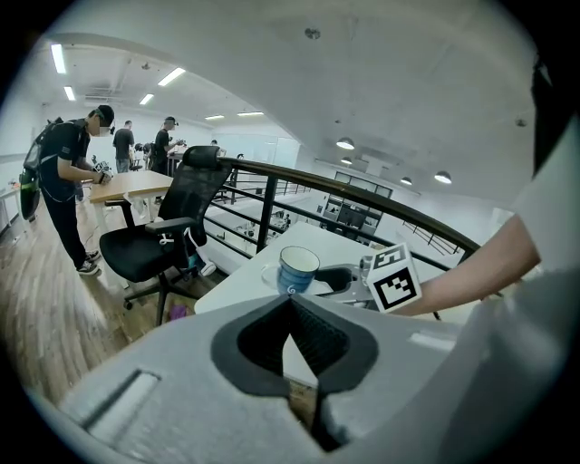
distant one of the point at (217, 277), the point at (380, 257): The point at (217, 277)
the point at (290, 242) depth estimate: 49.4cm
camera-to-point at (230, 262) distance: 126.0cm
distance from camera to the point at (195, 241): 76.7cm
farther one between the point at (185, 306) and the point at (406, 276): The point at (185, 306)
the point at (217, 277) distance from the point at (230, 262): 19.3cm
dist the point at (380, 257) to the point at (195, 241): 94.0cm
